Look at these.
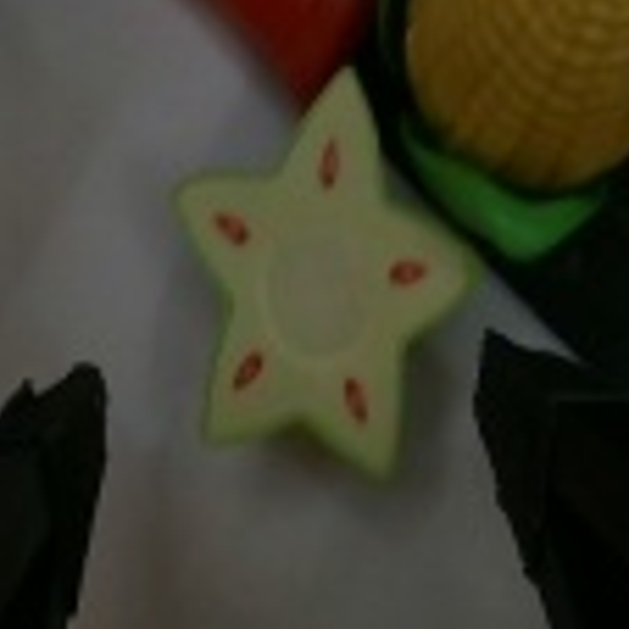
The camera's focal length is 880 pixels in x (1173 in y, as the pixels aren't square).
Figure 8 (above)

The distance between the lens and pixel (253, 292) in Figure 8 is 14.8 cm.
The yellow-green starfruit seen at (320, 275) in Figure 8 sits 14.7 cm from the camera.
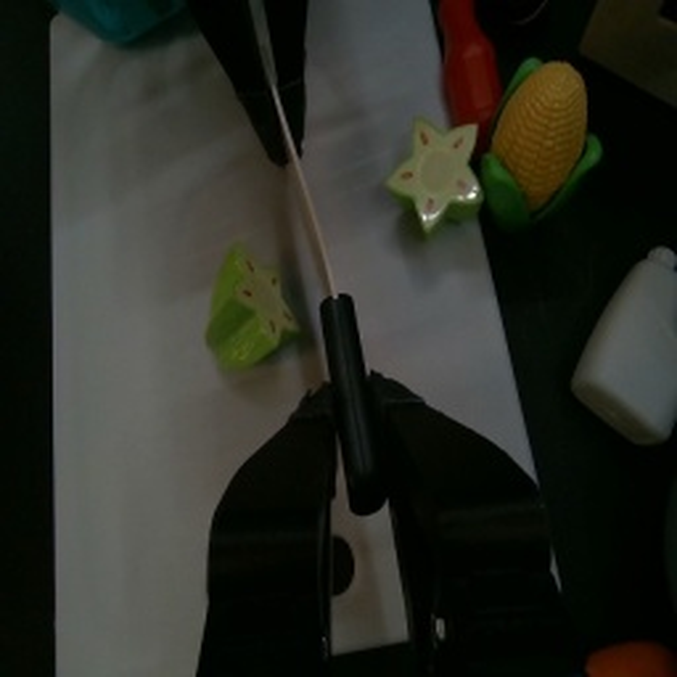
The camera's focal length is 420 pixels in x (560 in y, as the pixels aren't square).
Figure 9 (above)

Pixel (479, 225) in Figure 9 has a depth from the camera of 24.4 cm.
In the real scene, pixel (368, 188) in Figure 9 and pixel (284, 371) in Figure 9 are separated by 10.0 cm, point to point.
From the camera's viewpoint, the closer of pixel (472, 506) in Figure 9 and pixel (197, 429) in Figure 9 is pixel (472, 506) in Figure 9.
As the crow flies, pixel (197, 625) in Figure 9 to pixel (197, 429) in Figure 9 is 8.0 cm.
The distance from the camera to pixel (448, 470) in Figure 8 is 18.0 cm.
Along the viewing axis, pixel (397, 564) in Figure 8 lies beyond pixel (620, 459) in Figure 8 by 7.7 cm.
